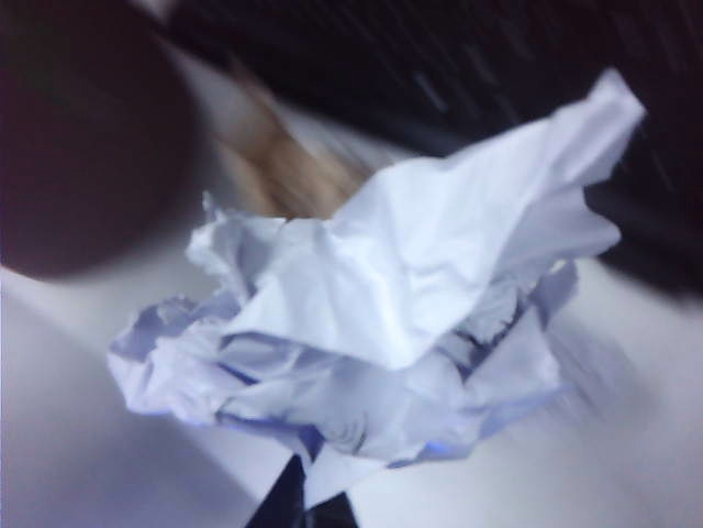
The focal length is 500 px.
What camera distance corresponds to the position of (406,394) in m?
0.098

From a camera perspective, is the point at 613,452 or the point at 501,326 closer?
the point at 501,326

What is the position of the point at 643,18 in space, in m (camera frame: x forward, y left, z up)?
(0.240, -0.137, 0.117)

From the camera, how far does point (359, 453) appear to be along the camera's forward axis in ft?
0.310

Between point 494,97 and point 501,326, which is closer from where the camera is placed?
point 501,326

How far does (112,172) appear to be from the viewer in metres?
0.251

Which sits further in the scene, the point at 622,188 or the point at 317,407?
the point at 622,188

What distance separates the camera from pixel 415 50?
276 mm

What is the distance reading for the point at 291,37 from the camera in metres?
0.308

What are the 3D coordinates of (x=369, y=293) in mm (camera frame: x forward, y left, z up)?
(98, -2, -6)

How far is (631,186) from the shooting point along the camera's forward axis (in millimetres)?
222

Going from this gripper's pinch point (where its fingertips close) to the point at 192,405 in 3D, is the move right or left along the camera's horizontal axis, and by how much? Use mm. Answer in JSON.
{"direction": "left", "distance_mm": 24}

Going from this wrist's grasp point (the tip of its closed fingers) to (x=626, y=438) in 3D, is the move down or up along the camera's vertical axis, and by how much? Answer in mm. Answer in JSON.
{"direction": "down", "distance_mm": 33}

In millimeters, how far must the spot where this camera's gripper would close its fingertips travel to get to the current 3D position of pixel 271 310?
29

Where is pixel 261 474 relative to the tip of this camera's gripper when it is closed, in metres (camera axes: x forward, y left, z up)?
(0.133, 0.035, -0.060)

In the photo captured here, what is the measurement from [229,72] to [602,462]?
1.023 feet

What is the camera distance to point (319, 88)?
297mm

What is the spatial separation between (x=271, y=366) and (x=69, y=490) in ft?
0.895

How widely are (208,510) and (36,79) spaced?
225mm

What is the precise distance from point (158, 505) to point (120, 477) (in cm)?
3.1

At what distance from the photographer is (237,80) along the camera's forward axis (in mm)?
339

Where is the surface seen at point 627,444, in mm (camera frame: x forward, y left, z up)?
(199, -107, -72)

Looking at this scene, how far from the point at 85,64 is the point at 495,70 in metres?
0.193

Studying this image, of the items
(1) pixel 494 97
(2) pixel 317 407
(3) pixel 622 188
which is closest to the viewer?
(2) pixel 317 407

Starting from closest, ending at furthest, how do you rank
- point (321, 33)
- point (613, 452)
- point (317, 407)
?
1. point (317, 407)
2. point (613, 452)
3. point (321, 33)

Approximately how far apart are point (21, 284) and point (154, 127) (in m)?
0.142

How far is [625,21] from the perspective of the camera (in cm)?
24.3
